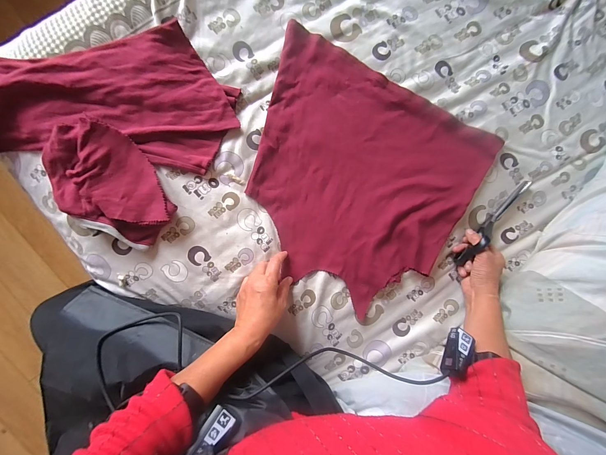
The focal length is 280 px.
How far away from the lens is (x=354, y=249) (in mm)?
533

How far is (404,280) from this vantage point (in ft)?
1.806

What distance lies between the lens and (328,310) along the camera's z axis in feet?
1.740

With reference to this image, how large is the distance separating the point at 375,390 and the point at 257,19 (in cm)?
68.1

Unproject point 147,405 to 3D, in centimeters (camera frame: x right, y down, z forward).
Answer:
(-17.0, 19.5, 30.8)

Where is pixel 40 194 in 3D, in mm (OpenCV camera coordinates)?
(-460, -58, 492)

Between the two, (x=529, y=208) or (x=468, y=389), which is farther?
(x=529, y=208)

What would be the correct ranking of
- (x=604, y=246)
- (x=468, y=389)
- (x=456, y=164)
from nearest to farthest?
(x=468, y=389) → (x=604, y=246) → (x=456, y=164)

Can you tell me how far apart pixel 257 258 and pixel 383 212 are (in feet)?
0.830

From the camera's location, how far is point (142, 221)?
46.0 centimetres

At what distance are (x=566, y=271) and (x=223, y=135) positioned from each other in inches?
24.13

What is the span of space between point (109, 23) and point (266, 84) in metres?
0.260

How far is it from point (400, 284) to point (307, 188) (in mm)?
260

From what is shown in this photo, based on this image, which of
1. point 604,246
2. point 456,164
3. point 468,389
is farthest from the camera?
point 456,164

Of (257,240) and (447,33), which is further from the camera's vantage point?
(447,33)

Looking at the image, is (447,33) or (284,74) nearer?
(284,74)

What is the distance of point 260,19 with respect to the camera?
0.506 meters

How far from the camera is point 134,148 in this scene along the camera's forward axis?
0.466 meters

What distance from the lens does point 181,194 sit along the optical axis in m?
0.488

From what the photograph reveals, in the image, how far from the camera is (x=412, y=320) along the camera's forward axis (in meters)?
0.561

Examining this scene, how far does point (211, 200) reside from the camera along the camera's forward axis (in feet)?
1.638

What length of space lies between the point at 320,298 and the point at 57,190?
470 millimetres

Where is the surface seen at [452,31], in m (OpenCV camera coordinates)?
(0.302, -0.396, 0.569)
